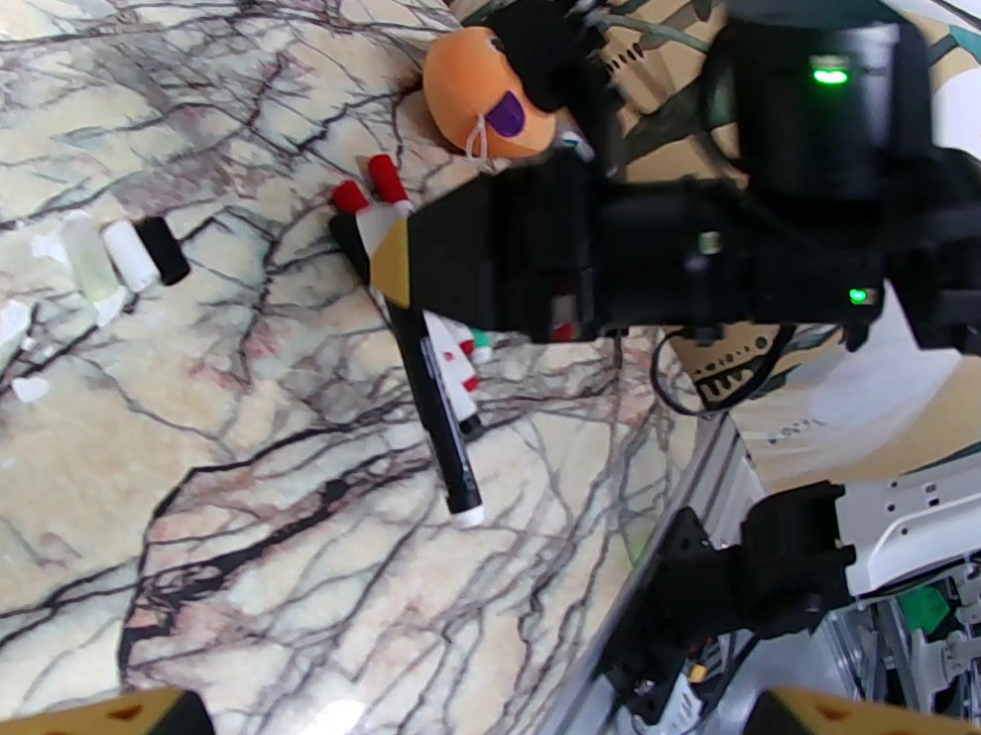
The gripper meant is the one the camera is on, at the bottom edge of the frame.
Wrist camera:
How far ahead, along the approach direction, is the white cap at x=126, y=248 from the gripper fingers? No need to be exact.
around 20 centimeters
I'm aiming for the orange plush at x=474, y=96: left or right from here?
right
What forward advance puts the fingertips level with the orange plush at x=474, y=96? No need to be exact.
around 43 centimeters
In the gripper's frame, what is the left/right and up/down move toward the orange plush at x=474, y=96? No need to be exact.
2 centimeters to the right; 8 centimeters up
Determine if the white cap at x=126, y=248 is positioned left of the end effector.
yes
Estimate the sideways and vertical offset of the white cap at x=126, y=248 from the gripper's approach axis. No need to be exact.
14 centimeters to the left; 3 centimeters up
